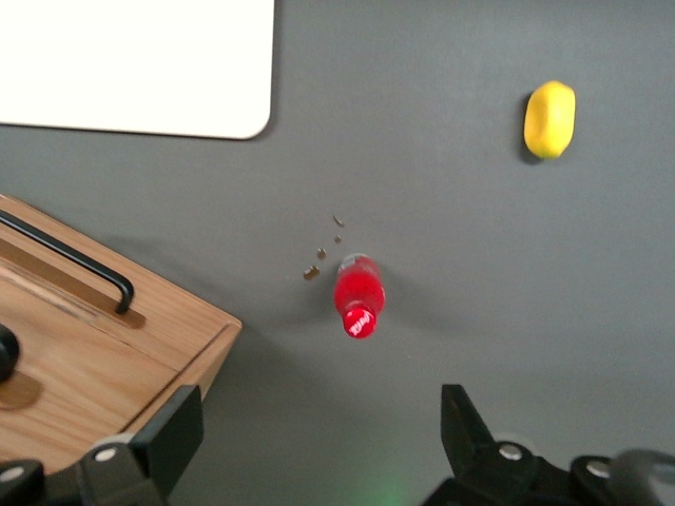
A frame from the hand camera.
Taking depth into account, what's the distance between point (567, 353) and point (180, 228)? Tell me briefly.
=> Just about 20.8 inches.
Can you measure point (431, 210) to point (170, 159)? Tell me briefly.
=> Close to 12.9 inches.
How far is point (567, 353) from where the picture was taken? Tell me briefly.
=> It's roughly 21.0 inches from the lens.
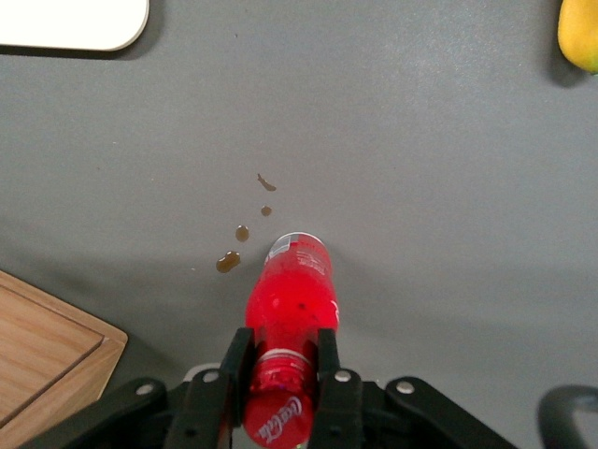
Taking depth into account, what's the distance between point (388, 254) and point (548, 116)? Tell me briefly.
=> Just about 6.6 inches.
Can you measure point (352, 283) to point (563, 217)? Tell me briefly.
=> Close to 7.2 inches.
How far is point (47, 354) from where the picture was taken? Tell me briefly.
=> It's roughly 9.8 inches from the lens.
